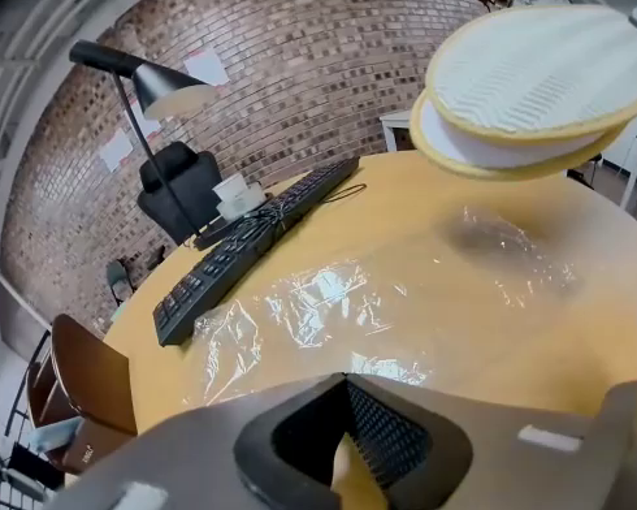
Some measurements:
<question>Order point <369, 116> and the plastic bag located at <356, 310> by distance to the camera: which is closest?</question>
<answer>That's the plastic bag located at <356, 310>.</answer>
<question>How far does point <323, 119> sit from the plastic bag located at <356, 310>? (Unit: centimetres)</question>
<answer>152.6 cm or so.</answer>
<question>camera distance: point <460, 371> less than point <217, 263>?</question>
<answer>yes</answer>
<question>is the camera less than 300 cm away from point <404, 115></question>
<answer>yes</answer>
